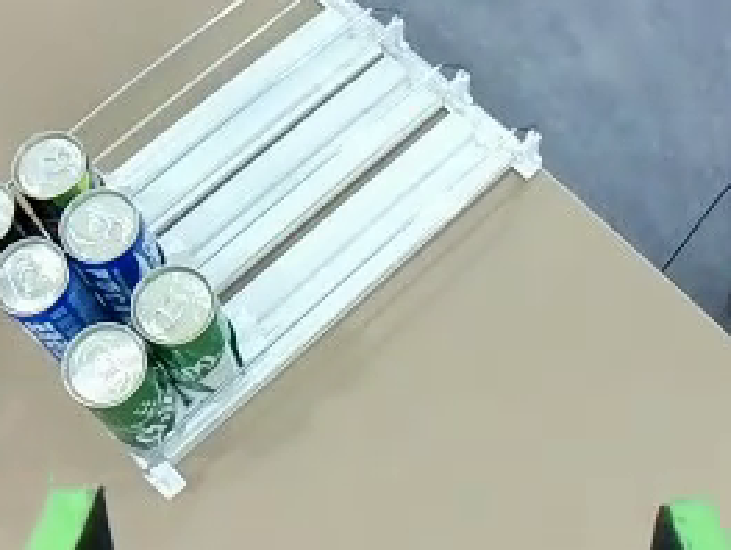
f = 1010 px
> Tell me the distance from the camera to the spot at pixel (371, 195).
75.9 cm
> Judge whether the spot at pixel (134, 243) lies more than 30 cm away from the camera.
yep
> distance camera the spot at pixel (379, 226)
75.0 cm
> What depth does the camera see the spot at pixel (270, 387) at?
71.0 cm
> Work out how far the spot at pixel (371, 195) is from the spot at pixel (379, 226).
2.6 cm
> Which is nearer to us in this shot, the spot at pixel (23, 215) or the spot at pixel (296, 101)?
the spot at pixel (23, 215)
